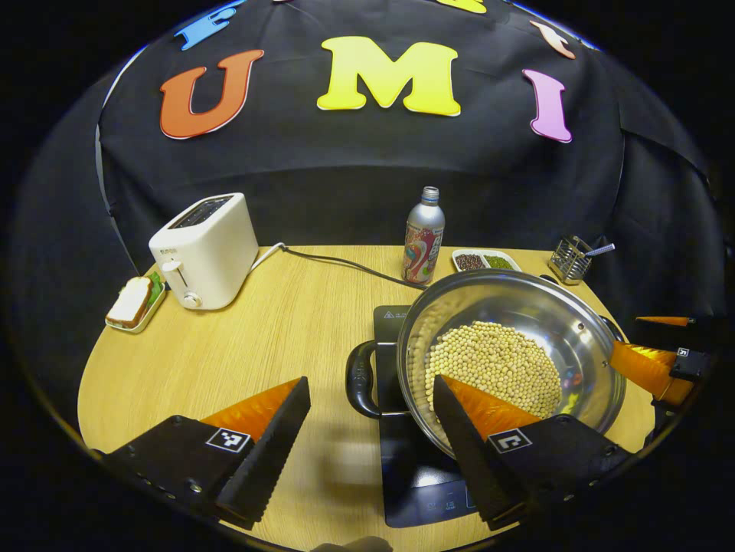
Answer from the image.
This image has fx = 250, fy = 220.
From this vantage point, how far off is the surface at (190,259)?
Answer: about 27.1 cm
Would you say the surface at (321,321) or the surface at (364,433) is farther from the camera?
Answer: the surface at (321,321)
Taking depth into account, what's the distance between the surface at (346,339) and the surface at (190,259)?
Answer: about 24.7 cm
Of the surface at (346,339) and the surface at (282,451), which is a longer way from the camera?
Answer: the surface at (346,339)
